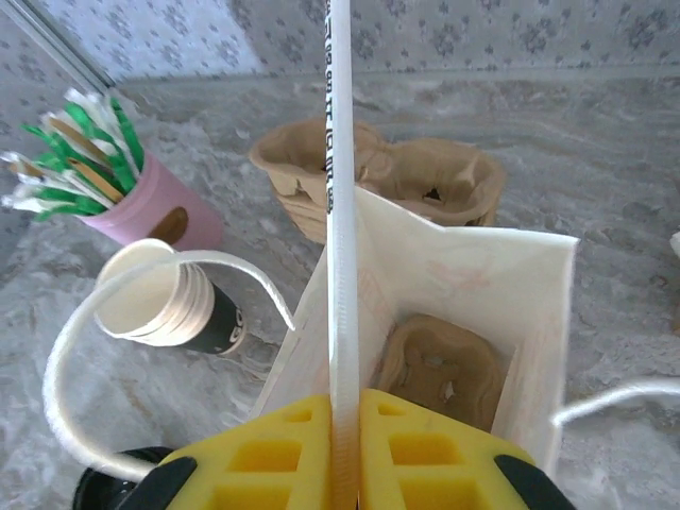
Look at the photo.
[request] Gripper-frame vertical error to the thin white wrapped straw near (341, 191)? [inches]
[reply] up by 1.8 inches
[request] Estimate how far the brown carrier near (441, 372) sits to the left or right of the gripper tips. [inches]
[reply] right by 3.8 inches
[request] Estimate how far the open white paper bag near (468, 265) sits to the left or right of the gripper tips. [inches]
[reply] right by 2.6 inches
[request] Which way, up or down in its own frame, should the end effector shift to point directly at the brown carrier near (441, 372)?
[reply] down
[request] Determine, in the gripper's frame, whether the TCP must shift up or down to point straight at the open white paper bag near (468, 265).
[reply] down
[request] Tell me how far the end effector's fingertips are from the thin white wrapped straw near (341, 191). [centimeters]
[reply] 4.9 centimeters
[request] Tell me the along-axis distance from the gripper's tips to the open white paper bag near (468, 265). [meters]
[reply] 0.124 meters
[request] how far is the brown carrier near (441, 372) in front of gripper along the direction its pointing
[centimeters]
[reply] 24.3 centimeters
